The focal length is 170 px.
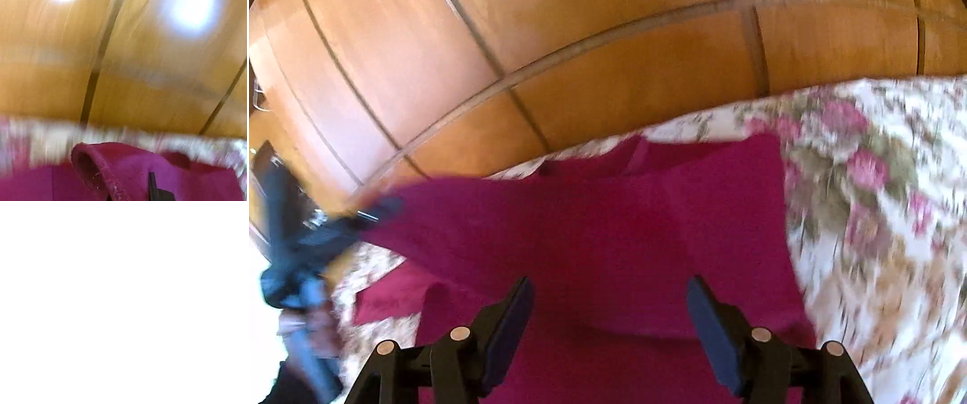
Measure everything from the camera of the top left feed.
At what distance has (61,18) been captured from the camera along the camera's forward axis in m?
0.30

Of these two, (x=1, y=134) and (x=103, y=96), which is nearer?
(x=1, y=134)

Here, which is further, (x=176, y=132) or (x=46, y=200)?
(x=176, y=132)

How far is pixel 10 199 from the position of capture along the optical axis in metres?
0.16

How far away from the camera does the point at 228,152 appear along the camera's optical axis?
0.43m

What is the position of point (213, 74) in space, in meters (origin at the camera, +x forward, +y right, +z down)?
(0.429, 0.241, -0.079)

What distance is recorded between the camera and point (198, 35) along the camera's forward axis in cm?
36.3

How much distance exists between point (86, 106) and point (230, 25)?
416 millimetres

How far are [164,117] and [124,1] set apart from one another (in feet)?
1.05

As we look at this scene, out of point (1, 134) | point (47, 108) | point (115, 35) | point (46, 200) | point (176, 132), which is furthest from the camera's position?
point (176, 132)

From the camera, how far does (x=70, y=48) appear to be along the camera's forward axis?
0.33 metres

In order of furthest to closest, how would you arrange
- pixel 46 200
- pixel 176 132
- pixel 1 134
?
pixel 176 132
pixel 1 134
pixel 46 200

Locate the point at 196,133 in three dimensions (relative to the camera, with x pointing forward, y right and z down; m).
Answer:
(0.543, 0.247, 0.107)

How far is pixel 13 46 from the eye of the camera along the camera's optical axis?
11.73 inches

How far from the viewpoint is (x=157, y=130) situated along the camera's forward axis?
0.50 m

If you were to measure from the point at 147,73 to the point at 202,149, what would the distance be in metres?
0.24

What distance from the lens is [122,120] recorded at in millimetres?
452

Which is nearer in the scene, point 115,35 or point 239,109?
point 115,35

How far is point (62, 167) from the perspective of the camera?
22.6 centimetres

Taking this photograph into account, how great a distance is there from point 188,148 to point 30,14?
45.9 centimetres

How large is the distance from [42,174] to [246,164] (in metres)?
0.55

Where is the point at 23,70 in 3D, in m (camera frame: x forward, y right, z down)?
(0.329, -0.217, -0.075)

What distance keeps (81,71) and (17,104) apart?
177mm
